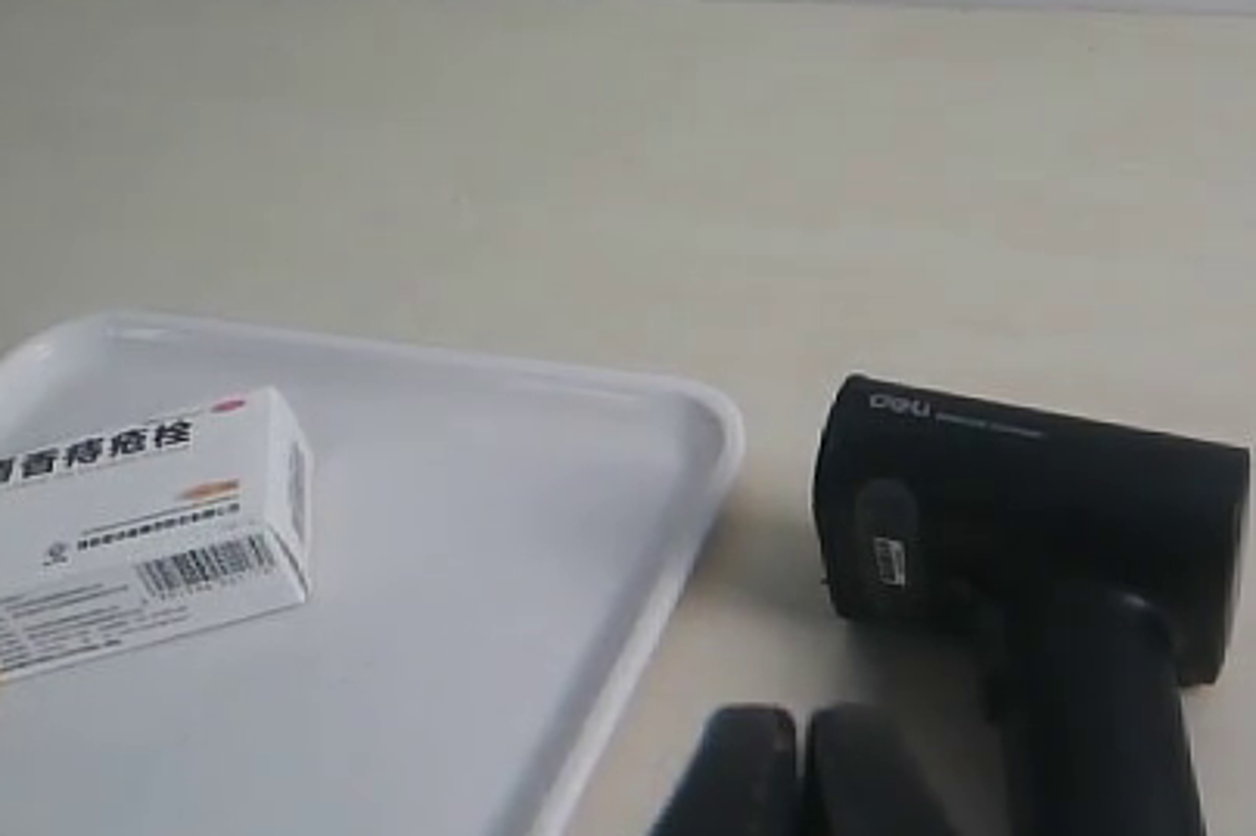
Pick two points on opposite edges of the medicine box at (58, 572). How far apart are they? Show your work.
Real span ≈ 6.3 cm
Edges: (26, 450), (81, 660)
Span in pixels = sqrt((81 - 26)^2 + (660 - 450)^2) = 217 px
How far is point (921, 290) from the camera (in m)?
0.497
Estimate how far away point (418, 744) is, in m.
0.381
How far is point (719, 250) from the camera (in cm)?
53.0
